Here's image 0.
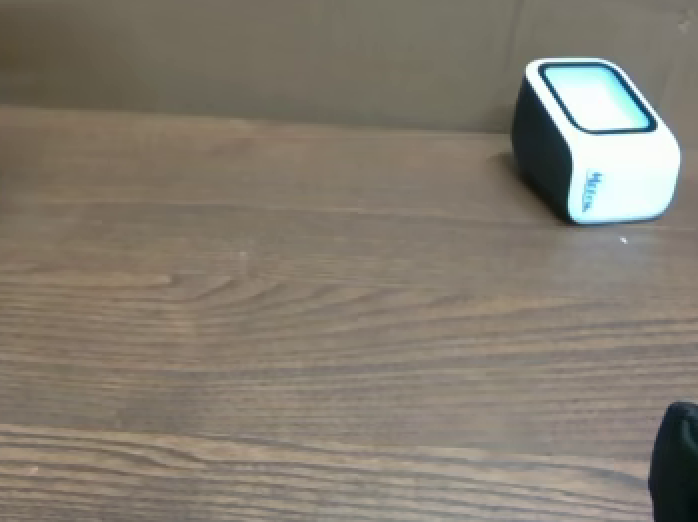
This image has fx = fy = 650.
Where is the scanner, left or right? right
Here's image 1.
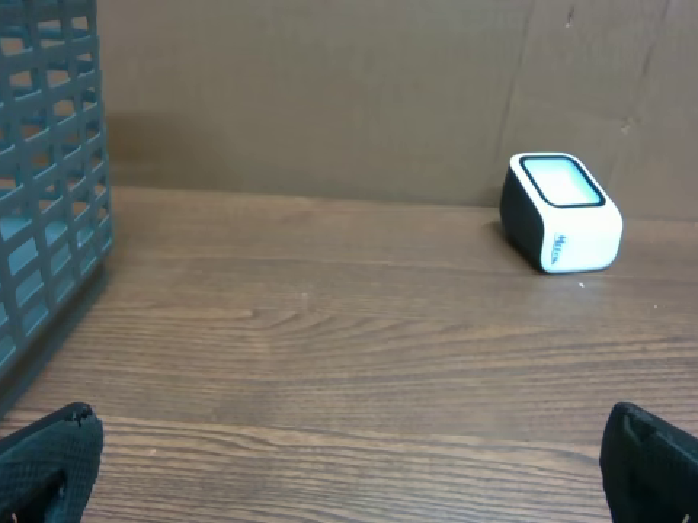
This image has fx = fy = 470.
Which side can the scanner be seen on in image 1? right
